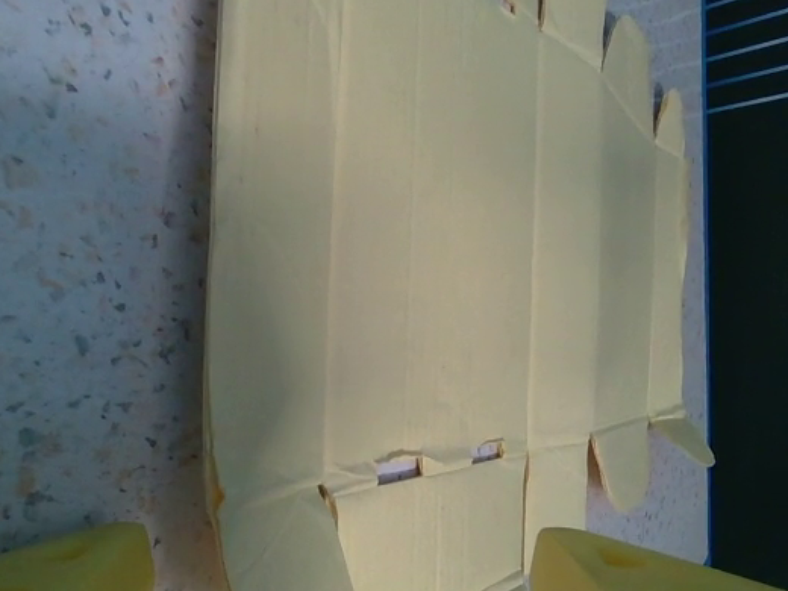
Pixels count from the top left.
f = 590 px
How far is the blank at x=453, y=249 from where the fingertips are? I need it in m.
Approx. 0.104 m
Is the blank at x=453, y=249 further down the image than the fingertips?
No
